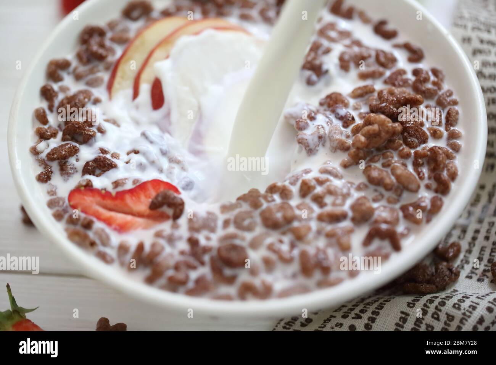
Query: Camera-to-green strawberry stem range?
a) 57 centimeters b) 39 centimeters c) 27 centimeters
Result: c
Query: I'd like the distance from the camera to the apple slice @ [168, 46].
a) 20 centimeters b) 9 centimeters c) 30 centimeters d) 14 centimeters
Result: c
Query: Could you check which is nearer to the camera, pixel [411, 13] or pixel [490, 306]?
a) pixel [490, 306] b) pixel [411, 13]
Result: a
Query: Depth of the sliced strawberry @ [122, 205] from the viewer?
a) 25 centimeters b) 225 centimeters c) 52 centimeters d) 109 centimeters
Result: a
